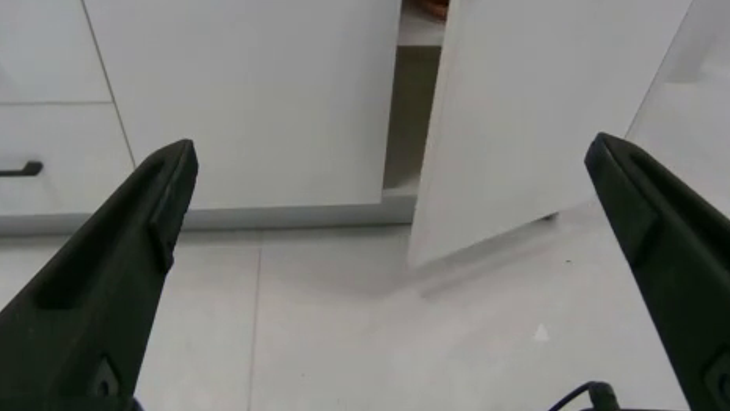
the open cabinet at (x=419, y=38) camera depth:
0.704 meters
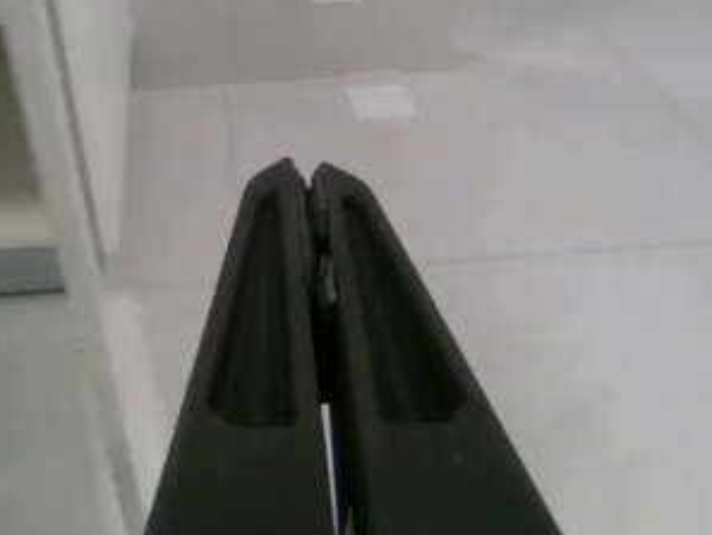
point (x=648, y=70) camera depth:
1.383 meters
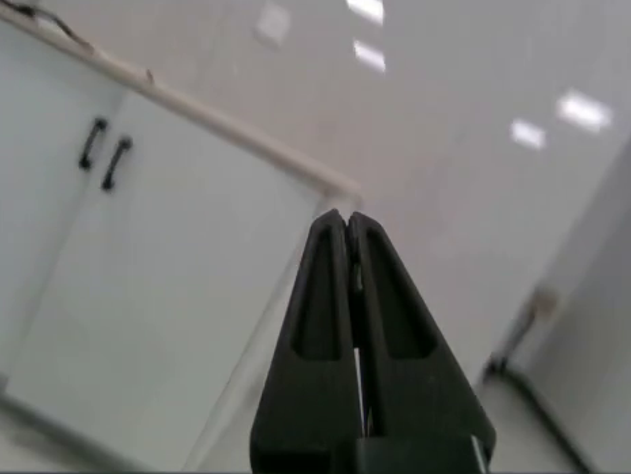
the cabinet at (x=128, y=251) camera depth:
0.853 meters
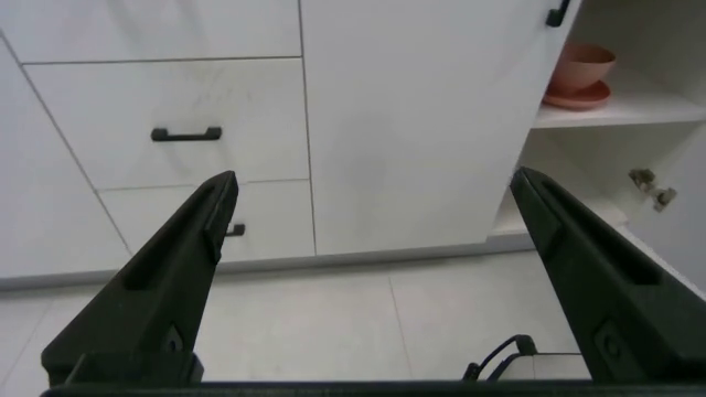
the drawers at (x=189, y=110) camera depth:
0.534 meters
